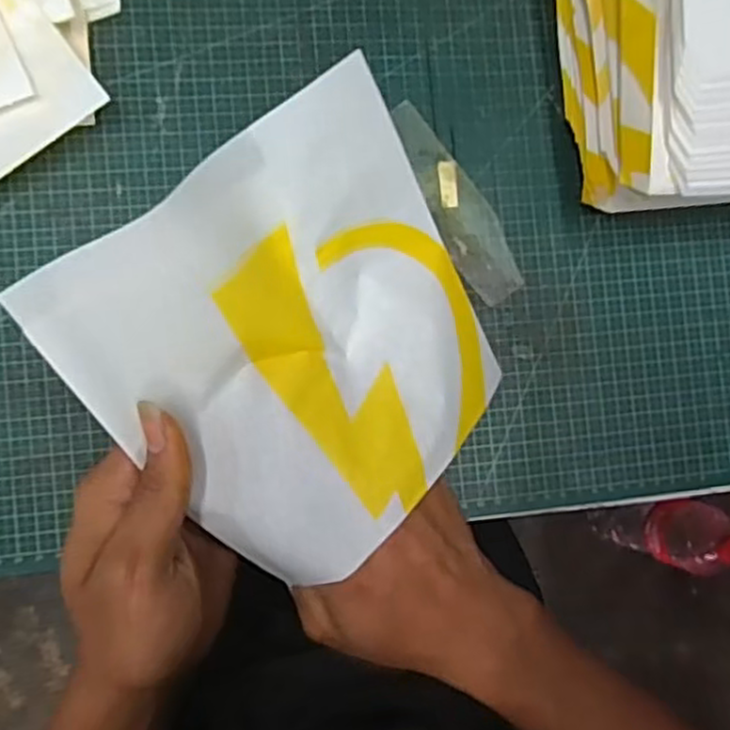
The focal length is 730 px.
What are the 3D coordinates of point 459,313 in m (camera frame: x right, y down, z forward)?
(0.045, -0.024, 0.347)

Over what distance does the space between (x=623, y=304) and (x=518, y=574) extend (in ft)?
0.983

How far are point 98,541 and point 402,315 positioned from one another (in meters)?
0.157

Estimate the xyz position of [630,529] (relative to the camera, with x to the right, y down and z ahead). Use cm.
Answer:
(39.2, 24.2, 106.8)

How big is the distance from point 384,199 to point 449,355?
0.077m

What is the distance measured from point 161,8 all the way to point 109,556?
0.305 metres

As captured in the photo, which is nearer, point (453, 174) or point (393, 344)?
point (393, 344)

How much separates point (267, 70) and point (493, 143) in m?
0.137

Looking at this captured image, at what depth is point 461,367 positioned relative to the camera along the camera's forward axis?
1.130 feet

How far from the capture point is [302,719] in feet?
1.435

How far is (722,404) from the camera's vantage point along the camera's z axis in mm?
438

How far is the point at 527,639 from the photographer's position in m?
0.338

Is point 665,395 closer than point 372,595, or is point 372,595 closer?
point 372,595

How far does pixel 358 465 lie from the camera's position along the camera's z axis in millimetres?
311

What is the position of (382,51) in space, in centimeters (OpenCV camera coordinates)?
(1.0, -18.4, 42.8)

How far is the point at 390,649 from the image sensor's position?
321mm

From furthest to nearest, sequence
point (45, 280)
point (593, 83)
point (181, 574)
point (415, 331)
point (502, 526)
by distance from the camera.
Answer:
point (502, 526)
point (593, 83)
point (415, 331)
point (181, 574)
point (45, 280)

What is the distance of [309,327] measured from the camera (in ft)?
1.010

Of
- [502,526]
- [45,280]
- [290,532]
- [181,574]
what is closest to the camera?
[45,280]

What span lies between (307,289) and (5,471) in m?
0.203

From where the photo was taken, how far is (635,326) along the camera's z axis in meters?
0.434

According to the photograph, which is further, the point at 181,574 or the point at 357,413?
the point at 357,413

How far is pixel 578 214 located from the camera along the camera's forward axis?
0.433 m
